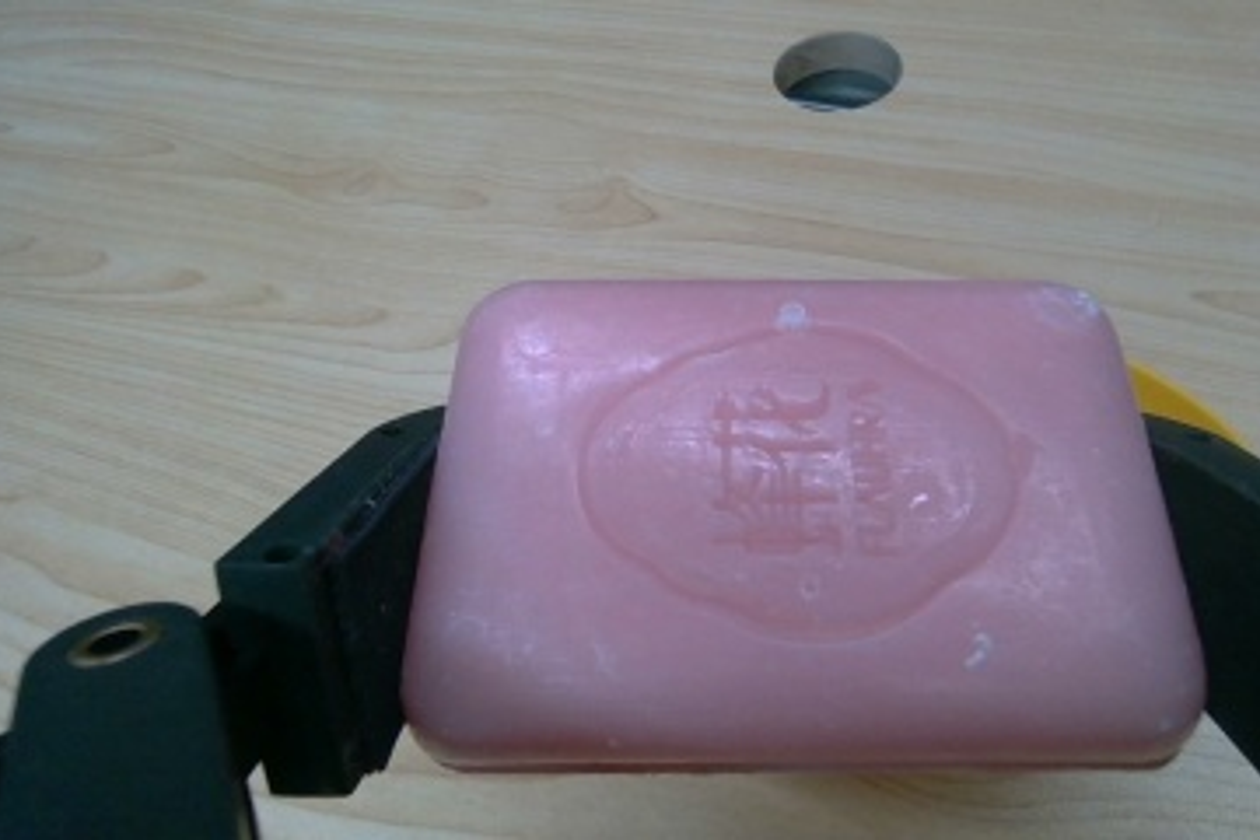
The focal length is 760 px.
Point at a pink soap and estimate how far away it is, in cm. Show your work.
Position in the image: (803, 526)
Opposite edges: (428, 525), (1167, 525)
Size in pixels = 1167 - 428 = 739 px
Actual size ≈ 7.2 cm
Distance = focal length · actual size / size in pixels = 760 · 7.2 / 739 = 7.4 cm
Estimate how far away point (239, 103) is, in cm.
33.9
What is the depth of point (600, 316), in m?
0.082
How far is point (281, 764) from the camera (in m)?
0.066
